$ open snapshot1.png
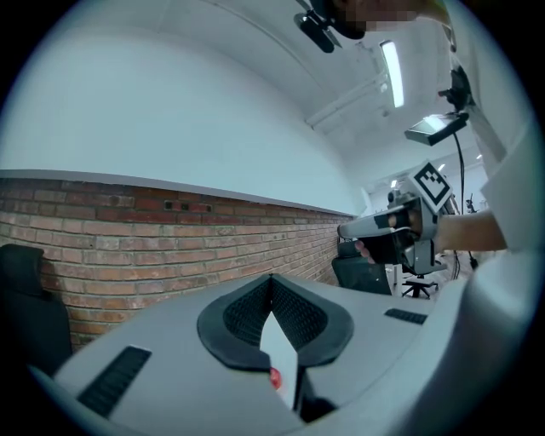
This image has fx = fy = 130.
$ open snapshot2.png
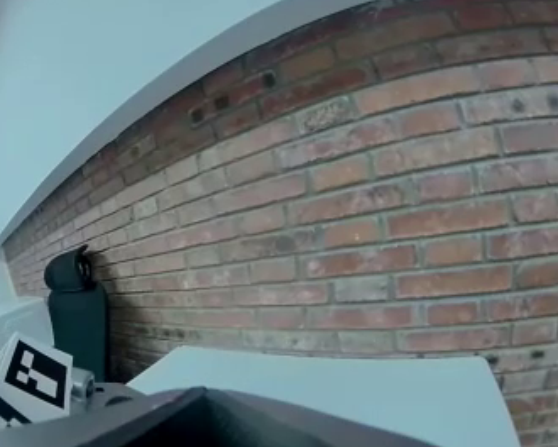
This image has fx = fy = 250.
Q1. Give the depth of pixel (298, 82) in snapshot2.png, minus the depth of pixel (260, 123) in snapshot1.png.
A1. -0.34 m

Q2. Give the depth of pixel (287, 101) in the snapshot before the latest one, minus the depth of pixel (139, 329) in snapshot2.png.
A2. 0.64 m

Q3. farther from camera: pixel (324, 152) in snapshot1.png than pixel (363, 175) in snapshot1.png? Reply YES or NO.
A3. NO

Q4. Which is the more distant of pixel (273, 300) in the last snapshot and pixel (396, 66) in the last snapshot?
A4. Pixel (273, 300) in the last snapshot

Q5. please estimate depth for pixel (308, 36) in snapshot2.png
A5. 0.48 m

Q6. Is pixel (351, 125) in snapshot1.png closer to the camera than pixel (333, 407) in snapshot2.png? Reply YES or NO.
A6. NO

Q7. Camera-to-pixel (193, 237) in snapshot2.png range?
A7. 0.63 m

